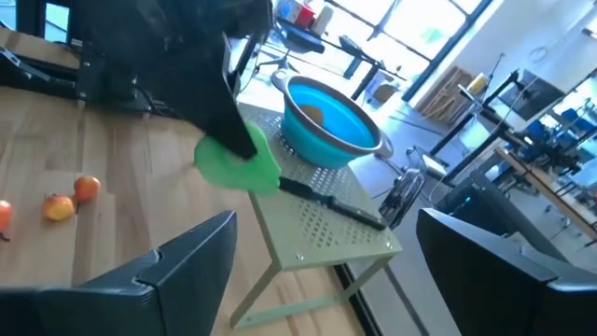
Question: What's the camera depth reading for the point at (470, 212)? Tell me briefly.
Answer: I'd estimate 268 cm.

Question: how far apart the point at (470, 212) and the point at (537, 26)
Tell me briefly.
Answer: Straight line: 345 cm.

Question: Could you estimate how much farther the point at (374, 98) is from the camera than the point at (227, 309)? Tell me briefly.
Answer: It's 430 cm deeper.

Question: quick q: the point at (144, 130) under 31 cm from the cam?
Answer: No

